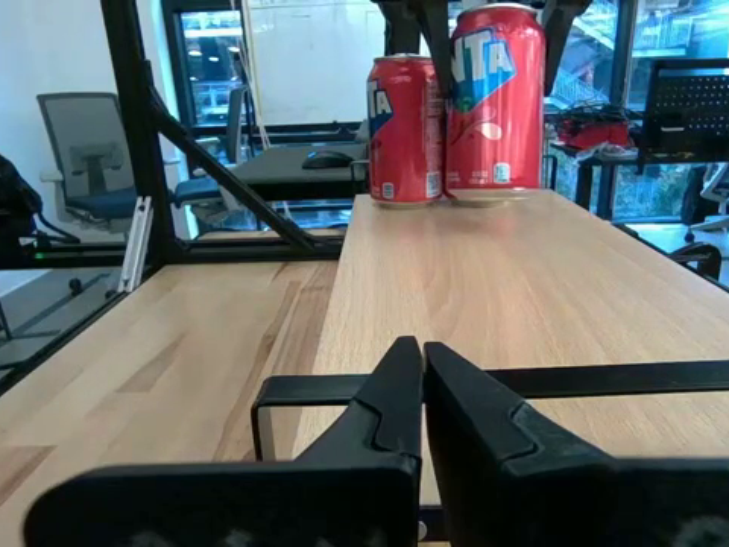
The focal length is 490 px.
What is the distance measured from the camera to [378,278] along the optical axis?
0.892 feet

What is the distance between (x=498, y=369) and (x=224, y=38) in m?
3.902

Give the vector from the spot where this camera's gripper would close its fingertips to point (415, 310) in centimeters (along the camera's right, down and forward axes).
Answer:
(0.9, -0.1, 12.3)

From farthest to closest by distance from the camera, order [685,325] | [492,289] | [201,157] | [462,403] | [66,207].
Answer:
[66,207] → [201,157] → [492,289] → [685,325] → [462,403]

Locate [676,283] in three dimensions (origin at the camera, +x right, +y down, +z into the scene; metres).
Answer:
(0.161, 0.005, 0.245)

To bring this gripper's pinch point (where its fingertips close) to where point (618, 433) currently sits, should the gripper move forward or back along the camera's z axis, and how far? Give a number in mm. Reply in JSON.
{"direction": "forward", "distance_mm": 35}

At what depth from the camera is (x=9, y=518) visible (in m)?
0.316

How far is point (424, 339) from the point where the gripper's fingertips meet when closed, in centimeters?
9.7

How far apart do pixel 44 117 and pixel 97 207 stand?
50.6 cm

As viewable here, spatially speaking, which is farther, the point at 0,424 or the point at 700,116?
the point at 700,116

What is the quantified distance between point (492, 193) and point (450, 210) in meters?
0.068

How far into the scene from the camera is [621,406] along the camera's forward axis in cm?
15.6

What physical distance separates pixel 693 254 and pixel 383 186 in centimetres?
49.0

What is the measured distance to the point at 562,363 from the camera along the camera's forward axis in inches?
7.19

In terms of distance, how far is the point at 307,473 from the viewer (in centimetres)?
3.5

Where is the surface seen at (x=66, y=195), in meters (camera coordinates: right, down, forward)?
(-1.598, -0.419, 2.690)

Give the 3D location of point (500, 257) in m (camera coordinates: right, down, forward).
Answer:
(0.082, -0.010, 0.294)

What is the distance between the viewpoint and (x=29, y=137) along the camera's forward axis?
8.619 feet

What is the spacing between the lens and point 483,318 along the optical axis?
0.221 metres

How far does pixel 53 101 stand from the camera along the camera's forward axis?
2592 mm

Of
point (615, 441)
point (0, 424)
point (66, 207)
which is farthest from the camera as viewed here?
point (66, 207)

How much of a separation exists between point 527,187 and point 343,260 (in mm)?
143

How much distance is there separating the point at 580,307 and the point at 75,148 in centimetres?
304.2

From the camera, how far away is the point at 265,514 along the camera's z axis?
36mm

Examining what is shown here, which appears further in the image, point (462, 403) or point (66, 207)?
point (66, 207)

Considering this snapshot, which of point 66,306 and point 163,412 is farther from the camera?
point 66,306

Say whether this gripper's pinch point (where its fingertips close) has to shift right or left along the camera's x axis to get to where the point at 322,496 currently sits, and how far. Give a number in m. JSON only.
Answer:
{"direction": "left", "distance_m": 0.018}
